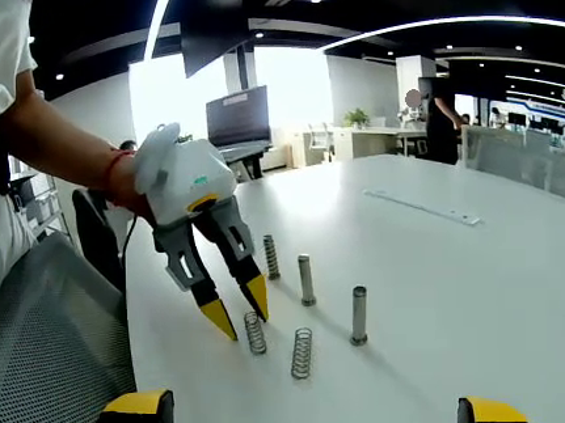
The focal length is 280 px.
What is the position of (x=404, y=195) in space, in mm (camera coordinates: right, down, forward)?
(298, -48, 643)

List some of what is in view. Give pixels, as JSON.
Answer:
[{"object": "mesh chair", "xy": [34, 366]}]

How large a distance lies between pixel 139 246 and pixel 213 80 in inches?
170.20

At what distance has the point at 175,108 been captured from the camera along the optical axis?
13.081 feet

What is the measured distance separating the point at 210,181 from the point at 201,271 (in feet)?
0.302

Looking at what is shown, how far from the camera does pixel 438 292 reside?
0.280 metres

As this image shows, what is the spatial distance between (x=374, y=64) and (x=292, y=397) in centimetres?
670.9

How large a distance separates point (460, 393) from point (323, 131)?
472.0 cm

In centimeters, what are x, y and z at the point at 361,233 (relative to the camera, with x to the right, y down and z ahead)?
(13.4, 3.6, 46.0)

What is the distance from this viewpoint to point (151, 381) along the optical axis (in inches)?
8.26

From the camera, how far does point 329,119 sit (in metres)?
5.331

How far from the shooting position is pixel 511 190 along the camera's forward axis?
26.03 inches

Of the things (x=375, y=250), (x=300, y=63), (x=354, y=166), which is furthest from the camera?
(x=300, y=63)

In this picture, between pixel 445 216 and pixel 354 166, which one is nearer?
pixel 445 216

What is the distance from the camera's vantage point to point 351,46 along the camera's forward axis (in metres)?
5.167

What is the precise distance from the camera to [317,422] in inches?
6.22

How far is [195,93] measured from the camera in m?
4.079

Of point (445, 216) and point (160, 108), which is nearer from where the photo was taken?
point (445, 216)
